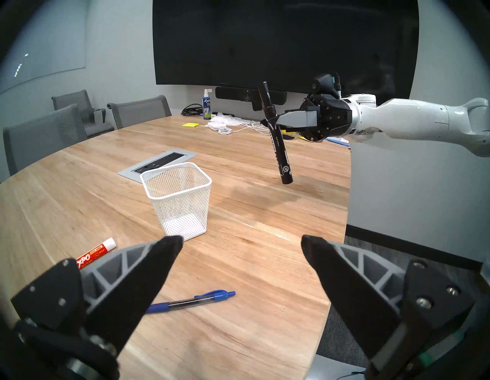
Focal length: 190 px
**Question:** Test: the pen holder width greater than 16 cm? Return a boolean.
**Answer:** False

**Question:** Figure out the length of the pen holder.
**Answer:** 13.5 cm

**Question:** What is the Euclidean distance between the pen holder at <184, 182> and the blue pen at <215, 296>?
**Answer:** 21.0 cm

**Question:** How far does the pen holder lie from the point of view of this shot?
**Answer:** 35.6 cm

